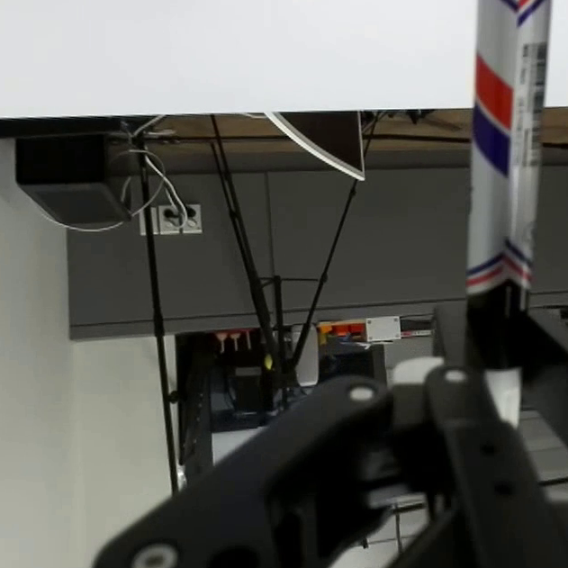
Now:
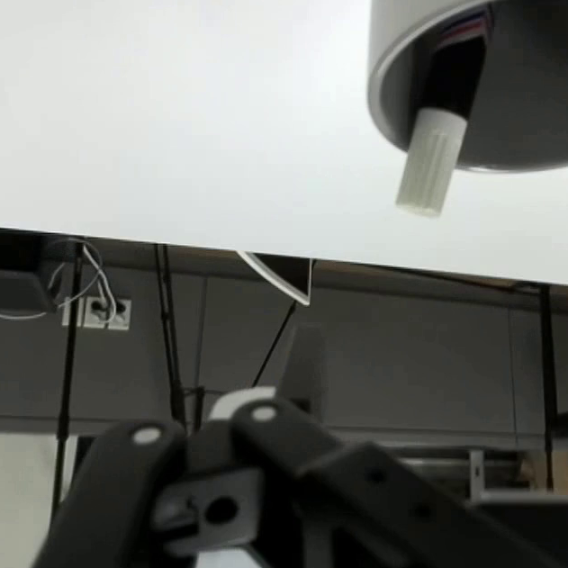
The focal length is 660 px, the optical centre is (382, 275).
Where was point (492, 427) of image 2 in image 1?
[567, 286]
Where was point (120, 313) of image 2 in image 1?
[191, 218]
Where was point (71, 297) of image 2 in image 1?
[143, 205]
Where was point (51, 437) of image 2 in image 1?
[151, 337]
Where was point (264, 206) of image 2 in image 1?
[287, 56]
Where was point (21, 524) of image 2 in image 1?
[139, 415]
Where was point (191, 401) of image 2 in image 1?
[270, 290]
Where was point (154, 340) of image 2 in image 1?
[227, 238]
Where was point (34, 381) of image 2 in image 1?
[126, 289]
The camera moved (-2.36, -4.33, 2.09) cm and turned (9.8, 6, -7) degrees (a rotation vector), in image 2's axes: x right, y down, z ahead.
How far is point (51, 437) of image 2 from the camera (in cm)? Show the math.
Match in image 1: (151, 337)
Lens distortion: small
Without the rotation = (151, 337) rotated by (-9.8, -6, 7) degrees = (49, 424)
Disparity in y = 424 − 437 = -13 px
Pixels from centre = 424 − 275 = 149 px
Depth = (focal length × move down − pixels from centre × move ahead) / disparity = (660 × (-4.33) − 149 × 2.09) / (-13) = (-2857.8 − 311.41) / (-13) = -3169.21 / (-13) = 243.8 cm
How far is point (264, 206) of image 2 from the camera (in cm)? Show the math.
Match in image 1: (287, 56)
Lens distortion: small
Without the rotation = (287, 56) rotated by (-9.8, -6, 7) degrees = (241, 159)
Disparity in y = 159 − 206 = -47 px
Pixels from centre = 159 − 275 = -116 px
Depth = (focal length × move down − pixels from centre × move ahead) / disparity = (660 × (-4.33) − (-116) × 2.09) / (-47) = (-2857.8 − (-242.44)) / (-47) = -2615.36 / (-47) = 55.6 cm
